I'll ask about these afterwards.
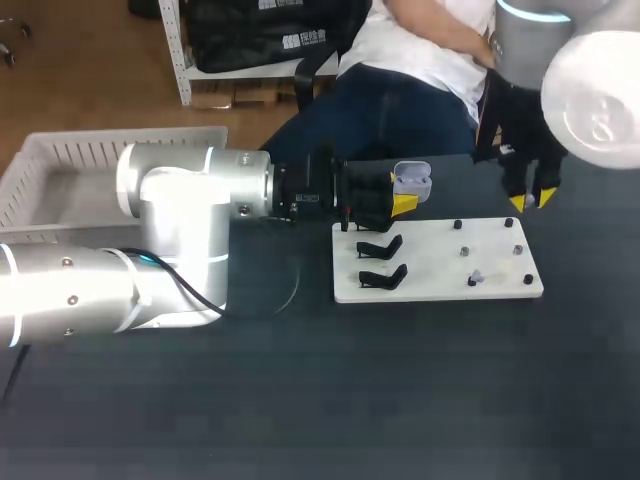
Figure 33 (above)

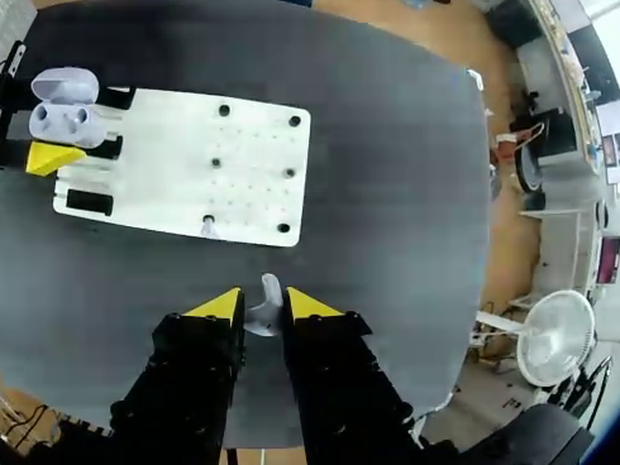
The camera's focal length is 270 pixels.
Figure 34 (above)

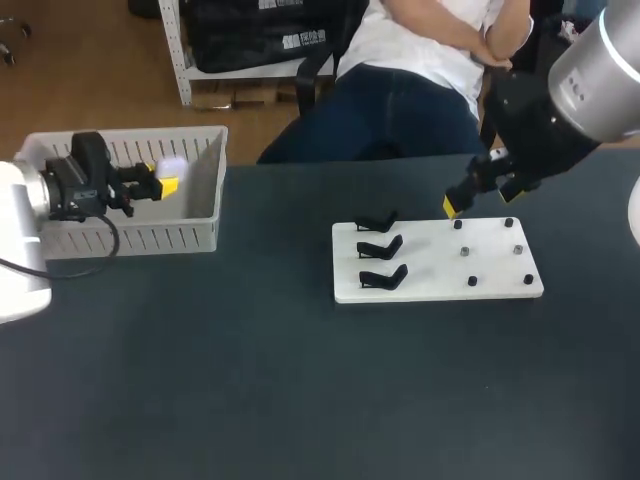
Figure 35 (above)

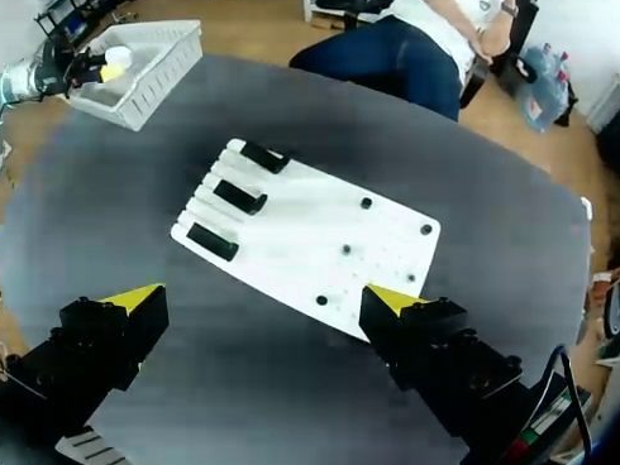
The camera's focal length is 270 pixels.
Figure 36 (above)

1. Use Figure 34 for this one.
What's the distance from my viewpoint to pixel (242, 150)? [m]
0.27 meters
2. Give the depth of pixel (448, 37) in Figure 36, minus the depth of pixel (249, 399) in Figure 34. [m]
0.35 meters
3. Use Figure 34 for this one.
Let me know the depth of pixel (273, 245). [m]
0.30 meters
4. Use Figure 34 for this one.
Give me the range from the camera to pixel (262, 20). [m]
0.27 meters
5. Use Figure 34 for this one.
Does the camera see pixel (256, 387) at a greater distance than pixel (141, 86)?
Yep
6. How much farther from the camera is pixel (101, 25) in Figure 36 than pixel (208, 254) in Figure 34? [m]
1.48 meters
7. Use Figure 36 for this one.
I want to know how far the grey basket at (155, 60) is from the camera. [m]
0.31 meters
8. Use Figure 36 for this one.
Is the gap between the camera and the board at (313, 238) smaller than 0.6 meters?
Yep
